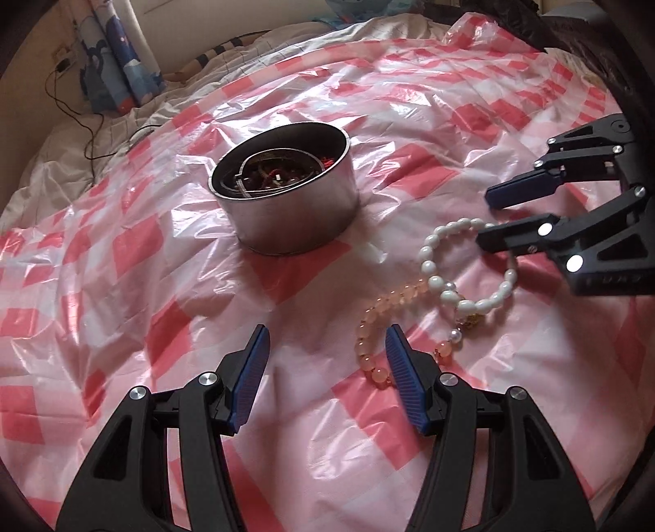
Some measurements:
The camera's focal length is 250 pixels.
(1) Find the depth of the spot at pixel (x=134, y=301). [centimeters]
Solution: Depth: 15.7cm.
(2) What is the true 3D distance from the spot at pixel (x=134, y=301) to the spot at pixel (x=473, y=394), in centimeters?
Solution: 22.1cm
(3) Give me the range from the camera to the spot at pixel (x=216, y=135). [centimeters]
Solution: It's about 25.7cm away.
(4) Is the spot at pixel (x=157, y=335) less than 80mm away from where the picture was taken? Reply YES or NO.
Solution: NO.
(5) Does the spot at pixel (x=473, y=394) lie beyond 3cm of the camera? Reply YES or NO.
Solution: YES.
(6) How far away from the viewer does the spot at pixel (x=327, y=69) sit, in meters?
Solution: Looks like 0.367m.
